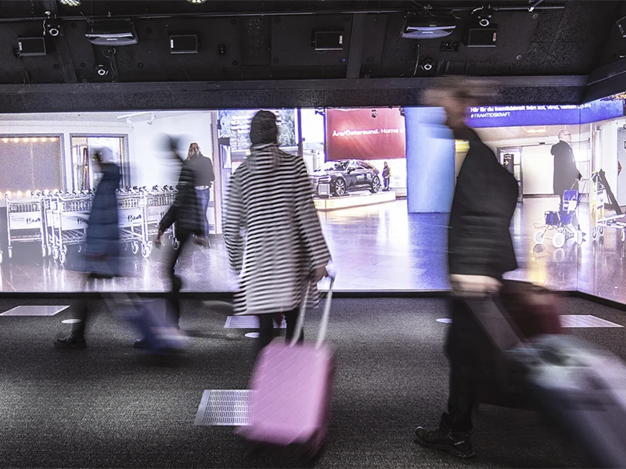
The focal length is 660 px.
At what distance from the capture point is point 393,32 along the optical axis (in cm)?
701

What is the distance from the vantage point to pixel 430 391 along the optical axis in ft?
13.0

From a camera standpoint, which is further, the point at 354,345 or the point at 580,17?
the point at 580,17

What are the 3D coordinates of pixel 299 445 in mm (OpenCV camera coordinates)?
(-70, 904, 2812)

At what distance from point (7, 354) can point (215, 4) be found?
13.0ft

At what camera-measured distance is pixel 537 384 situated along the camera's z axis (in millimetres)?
2433

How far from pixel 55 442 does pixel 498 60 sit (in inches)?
240

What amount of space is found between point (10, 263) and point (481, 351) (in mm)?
6420

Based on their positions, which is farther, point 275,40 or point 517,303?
point 275,40

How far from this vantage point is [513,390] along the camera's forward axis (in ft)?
8.42

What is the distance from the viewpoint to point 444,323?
6.12 metres

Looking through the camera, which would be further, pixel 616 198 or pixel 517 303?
pixel 616 198

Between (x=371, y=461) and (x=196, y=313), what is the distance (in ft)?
12.7

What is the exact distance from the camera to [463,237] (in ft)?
8.68

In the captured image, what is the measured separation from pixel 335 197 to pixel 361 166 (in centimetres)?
47

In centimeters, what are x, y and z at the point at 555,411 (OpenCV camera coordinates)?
(83, 62, 241)

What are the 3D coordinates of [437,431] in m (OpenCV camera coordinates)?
(0.55, 0.90, 3.07)

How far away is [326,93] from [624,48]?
2977 millimetres

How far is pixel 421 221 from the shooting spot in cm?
803

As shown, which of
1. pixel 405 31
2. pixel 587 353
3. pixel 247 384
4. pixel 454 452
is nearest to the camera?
pixel 587 353

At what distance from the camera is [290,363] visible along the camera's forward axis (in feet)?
8.33

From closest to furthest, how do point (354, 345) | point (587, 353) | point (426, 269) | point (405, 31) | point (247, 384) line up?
point (587, 353), point (247, 384), point (354, 345), point (405, 31), point (426, 269)

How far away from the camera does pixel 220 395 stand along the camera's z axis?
12.4ft
